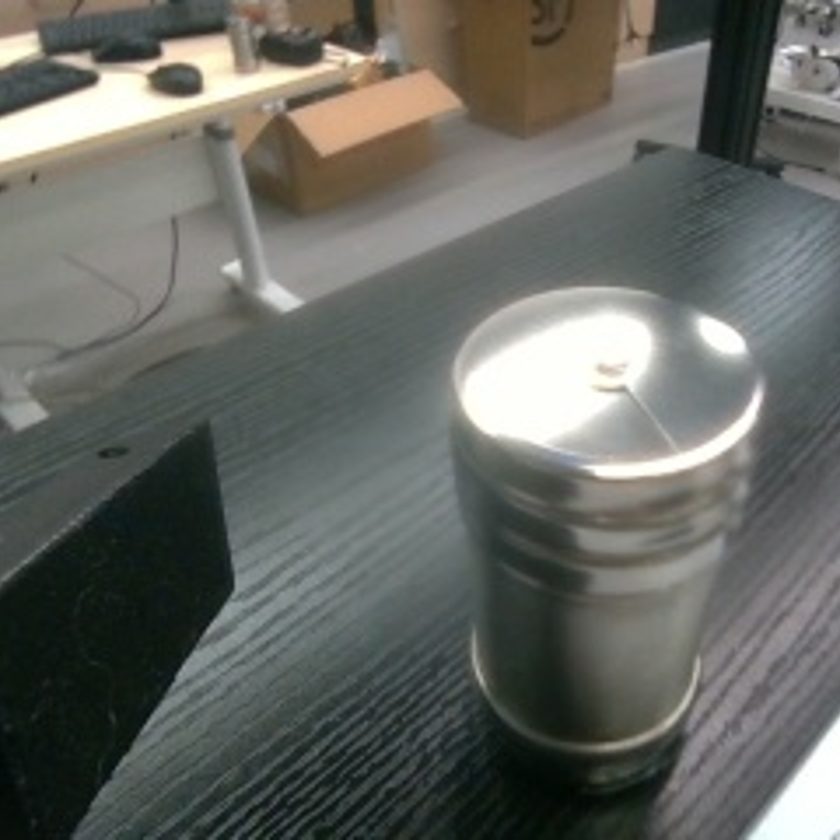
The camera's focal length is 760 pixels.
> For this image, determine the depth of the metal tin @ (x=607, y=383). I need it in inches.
3.8 in
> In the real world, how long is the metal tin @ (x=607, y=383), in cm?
7.9 cm
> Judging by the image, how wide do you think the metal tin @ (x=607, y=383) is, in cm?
3.6 cm
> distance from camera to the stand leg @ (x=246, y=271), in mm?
1740 mm
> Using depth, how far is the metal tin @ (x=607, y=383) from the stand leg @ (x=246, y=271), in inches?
70.6 in
